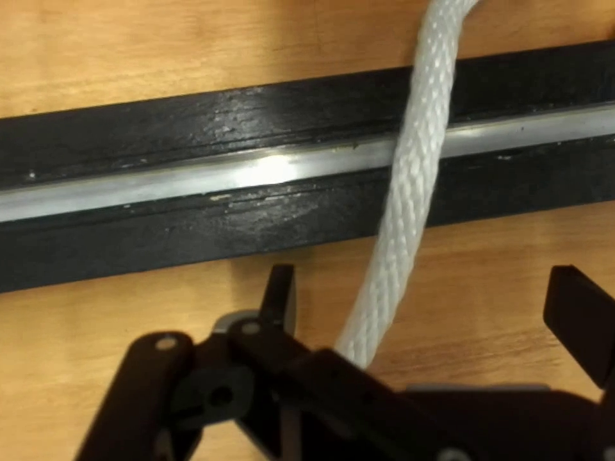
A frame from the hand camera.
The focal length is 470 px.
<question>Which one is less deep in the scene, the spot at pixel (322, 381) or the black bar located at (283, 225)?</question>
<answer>the spot at pixel (322, 381)</answer>
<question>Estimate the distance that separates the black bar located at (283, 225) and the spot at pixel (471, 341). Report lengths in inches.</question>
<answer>about 4.8 inches</answer>
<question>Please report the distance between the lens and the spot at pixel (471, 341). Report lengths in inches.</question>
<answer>about 9.3 inches</answer>
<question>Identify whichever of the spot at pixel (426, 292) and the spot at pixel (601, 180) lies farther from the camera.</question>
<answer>the spot at pixel (426, 292)</answer>
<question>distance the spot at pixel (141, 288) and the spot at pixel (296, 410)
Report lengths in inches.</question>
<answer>about 6.7 inches</answer>
